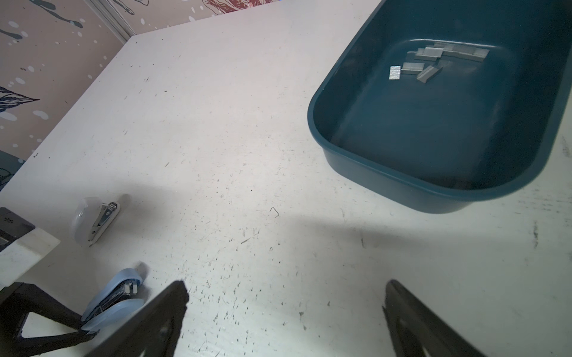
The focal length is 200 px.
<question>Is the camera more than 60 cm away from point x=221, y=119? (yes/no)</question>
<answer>No.</answer>
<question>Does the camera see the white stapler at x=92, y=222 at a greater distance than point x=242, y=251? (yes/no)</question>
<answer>Yes.</answer>
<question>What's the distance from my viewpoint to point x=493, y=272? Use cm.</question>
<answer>Roughly 15.2 cm.</answer>
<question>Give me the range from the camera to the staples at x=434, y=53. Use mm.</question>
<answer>Roughly 253 mm.</answer>
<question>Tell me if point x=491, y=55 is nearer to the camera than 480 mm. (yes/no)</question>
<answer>Yes.</answer>
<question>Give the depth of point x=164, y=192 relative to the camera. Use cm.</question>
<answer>Roughly 28.8 cm.</answer>
